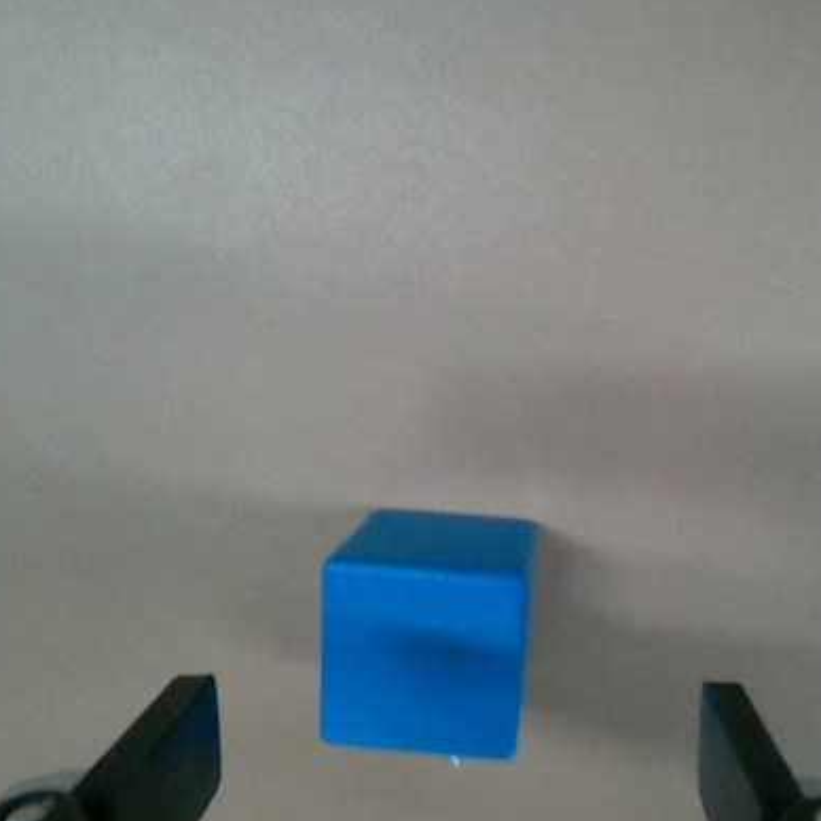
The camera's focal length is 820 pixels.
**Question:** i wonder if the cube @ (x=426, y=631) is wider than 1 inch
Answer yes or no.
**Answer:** Yes.

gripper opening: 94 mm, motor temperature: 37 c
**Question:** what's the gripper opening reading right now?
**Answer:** 94 mm

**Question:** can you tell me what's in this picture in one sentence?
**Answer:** a blue cube sits on a plain greyish surface, with two dark gripper fingers poking in at the bottom corners.

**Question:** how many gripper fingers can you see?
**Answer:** two fingers

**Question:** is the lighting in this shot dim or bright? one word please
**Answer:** dim

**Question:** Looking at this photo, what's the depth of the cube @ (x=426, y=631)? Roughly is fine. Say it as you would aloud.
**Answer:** Eight inches.

